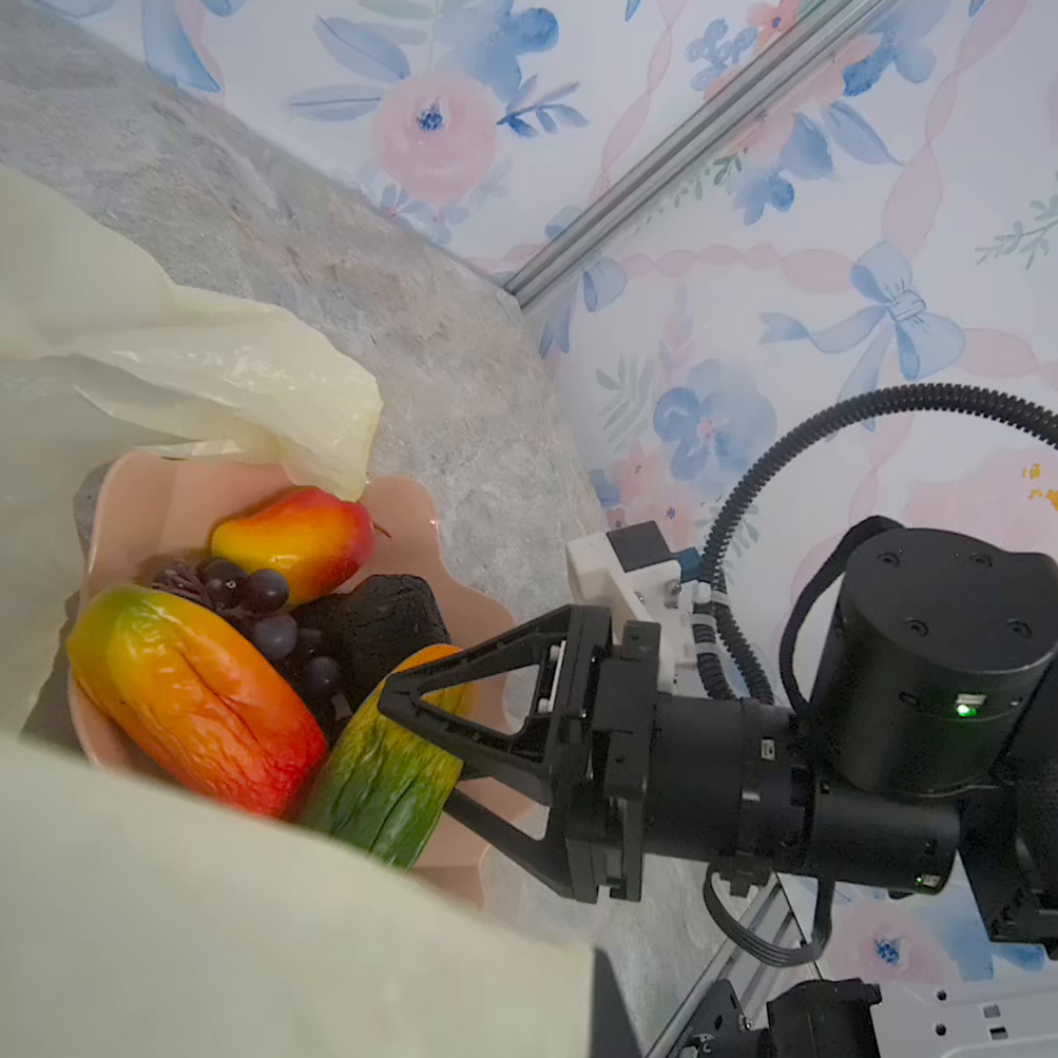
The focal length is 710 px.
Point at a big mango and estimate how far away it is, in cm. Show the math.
Position in the image: (169, 669)
Opposite edges: (96, 598), (298, 797)
Apparent span = sqrt((298 - 96)^2 + (797 - 598)^2) = 284 px
Actual span ≈ 9.3 cm
Depth = focal length * actual span / apparent span = 710 * 9.3 / 284 = 23.3 cm
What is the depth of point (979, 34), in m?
0.686
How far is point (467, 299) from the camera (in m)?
0.765
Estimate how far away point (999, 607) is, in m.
0.211
